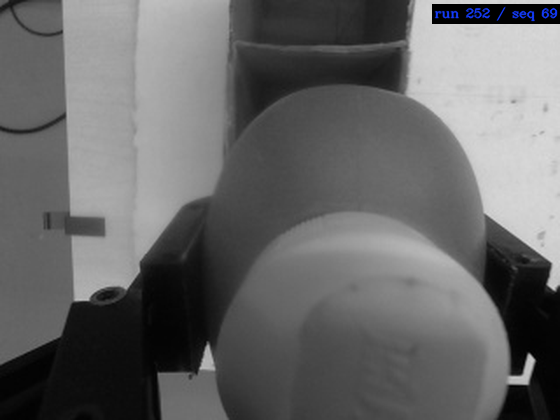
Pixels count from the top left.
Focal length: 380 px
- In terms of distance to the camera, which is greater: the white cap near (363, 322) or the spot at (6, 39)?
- the spot at (6, 39)
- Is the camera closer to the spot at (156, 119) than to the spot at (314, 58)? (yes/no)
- no
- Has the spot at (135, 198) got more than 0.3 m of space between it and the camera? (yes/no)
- yes
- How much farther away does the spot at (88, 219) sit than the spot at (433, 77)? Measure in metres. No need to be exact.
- 0.05 m
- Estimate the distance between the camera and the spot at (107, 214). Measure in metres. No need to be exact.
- 0.42 m
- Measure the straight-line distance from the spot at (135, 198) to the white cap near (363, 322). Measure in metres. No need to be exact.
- 0.39 m
